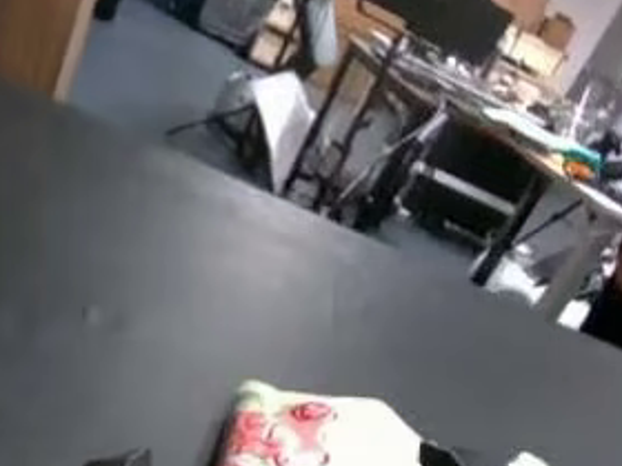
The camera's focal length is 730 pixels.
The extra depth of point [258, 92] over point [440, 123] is 0.99 m.
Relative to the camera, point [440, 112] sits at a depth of 2.25 m.
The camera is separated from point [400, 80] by 2.42 m.
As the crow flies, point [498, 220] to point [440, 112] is 2.12 m.
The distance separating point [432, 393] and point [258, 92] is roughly 2.91 m.
